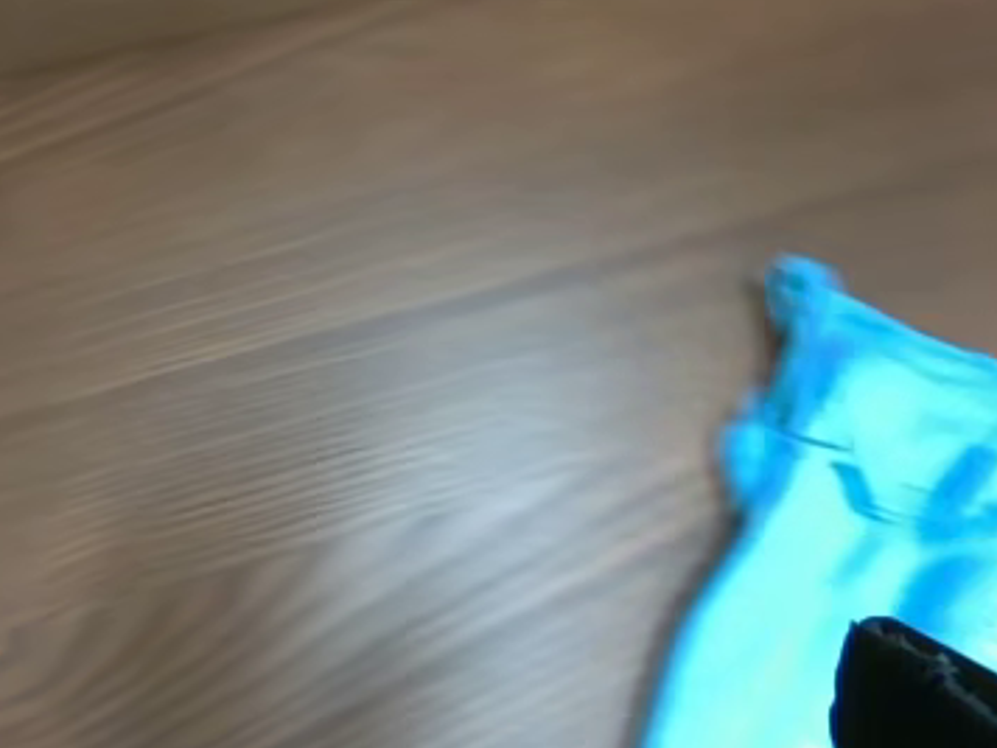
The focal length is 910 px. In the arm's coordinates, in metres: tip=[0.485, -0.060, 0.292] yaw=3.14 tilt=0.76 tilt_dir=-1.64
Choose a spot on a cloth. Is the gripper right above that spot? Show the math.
Cloth: at (995, 505)
Going straight down, the gripper lands at: (360, 622)
Error right in the picture ≈ 0.276 m
Error up in the picture ≈ 0.048 m
Picture right, in the arm's axes = (cos(yaw), sin(yaw)) = (cos(3.14), sin(3.14)) = (-1.000, 0.002)
Picture up, in the arm's axes = (-sin(yaw), cos(yaw)) = (-0.002, -1.000)
Move = error right × picture right + error up × picture up = 0.276 × (-1.000, 0.002) + 0.048 × (-0.002, -1.000) = (-0.276, -0.047) m
Target = tip + move = (0.485, -0.060) + (-0.276, -0.047) = (0.209, -0.107) m
Distance to move = √((-0.276)² + (-0.047)²) = 0.280 m
Lined up (within 0.02 m)? 0.280 ≥ 0.02, so no
